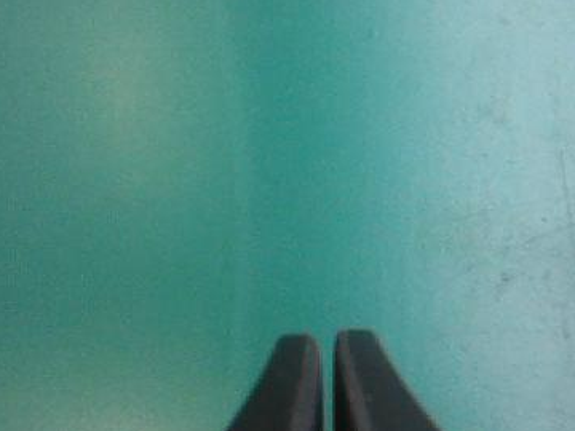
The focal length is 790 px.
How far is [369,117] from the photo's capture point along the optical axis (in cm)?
38.6

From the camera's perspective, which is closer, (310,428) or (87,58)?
(310,428)

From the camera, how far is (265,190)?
1.261 ft

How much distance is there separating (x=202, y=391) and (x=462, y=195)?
150 mm

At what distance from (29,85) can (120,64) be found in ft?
0.162

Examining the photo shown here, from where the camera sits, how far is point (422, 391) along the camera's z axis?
34.8 cm

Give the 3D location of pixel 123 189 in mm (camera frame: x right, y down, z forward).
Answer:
(-81, -13, 396)

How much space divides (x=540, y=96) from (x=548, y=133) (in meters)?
0.019

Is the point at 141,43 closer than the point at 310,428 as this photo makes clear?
No

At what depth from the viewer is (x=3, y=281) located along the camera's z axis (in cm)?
39.1

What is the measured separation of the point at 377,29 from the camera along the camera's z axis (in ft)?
1.307

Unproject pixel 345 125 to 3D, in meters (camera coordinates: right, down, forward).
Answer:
(0.029, -0.045, 0.387)

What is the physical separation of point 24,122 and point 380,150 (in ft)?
0.606

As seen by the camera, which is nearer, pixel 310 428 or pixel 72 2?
pixel 310 428

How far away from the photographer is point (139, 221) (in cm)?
39.0

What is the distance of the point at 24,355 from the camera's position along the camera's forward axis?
1.245ft

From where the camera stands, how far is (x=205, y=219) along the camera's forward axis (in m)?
0.386

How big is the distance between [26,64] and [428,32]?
0.697ft

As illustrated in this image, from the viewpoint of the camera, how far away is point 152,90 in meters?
0.409

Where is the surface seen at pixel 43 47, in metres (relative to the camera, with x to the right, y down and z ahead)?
(-0.130, -0.090, 0.426)

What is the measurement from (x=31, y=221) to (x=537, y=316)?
0.246 metres
